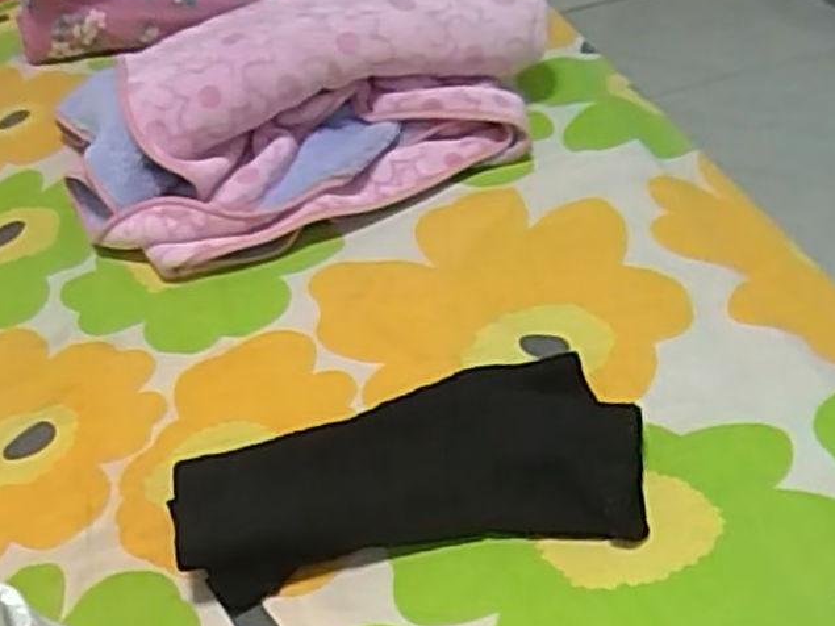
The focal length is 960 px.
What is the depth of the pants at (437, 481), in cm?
74.7
